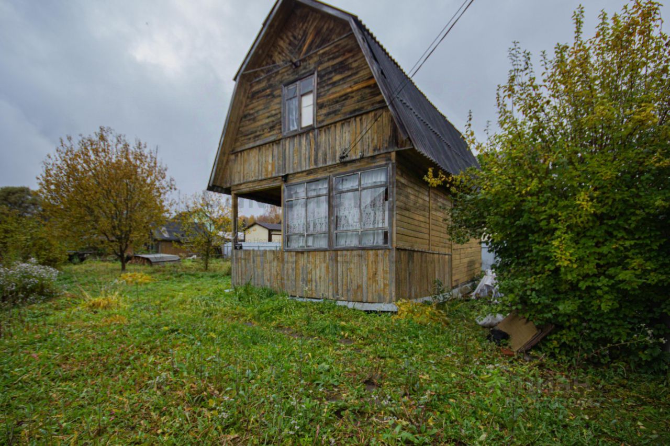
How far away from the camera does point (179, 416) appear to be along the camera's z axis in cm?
252

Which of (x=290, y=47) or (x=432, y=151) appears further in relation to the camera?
(x=290, y=47)

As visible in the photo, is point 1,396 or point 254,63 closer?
point 1,396

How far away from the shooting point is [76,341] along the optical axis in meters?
4.39

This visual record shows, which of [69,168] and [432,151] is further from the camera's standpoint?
[69,168]

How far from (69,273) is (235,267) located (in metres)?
9.81

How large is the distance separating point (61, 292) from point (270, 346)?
771cm

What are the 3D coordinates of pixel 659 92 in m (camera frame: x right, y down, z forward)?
(3.82, -1.53, 3.49)

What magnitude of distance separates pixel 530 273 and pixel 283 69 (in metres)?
7.66

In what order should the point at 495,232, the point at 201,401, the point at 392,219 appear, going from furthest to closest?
the point at 392,219
the point at 495,232
the point at 201,401

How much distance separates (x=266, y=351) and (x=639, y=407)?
3.96 m

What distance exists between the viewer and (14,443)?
7.17 feet

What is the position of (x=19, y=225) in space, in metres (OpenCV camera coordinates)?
(-11.39, 0.08, 10.73)

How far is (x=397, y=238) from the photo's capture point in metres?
6.19

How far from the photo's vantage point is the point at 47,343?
14.0 feet

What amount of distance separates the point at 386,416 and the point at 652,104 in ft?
13.7

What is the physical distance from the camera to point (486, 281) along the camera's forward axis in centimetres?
862

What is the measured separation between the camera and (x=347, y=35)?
6875 mm

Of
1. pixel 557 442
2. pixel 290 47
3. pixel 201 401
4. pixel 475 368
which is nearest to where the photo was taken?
pixel 557 442

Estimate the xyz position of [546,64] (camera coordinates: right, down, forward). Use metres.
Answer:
(2.97, -2.23, 4.16)

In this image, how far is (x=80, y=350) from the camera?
13.2 feet

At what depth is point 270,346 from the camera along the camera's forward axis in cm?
413

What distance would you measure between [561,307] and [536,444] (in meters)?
2.00
